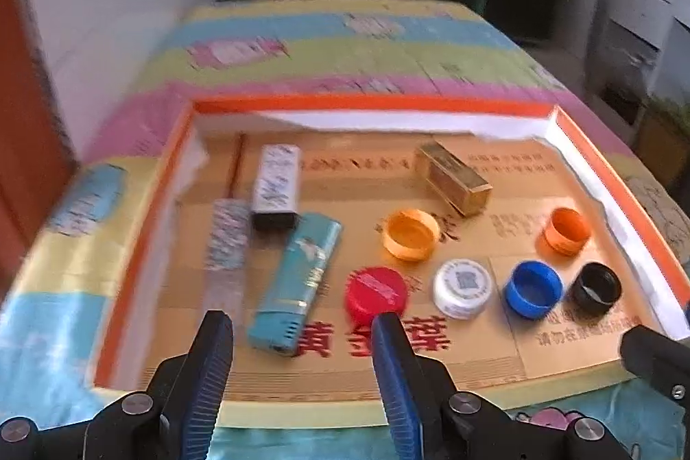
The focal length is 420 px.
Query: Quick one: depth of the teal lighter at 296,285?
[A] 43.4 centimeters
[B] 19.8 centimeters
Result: [B]
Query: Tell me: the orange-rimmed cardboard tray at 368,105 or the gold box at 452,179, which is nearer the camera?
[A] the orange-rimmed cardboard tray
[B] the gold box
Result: [B]
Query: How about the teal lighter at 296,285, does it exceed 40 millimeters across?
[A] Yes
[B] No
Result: [B]
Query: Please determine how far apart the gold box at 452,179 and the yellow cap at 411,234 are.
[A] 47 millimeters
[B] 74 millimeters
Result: [A]
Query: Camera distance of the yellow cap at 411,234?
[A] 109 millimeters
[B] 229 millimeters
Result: [B]
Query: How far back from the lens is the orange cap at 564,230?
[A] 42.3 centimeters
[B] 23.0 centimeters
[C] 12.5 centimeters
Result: [B]
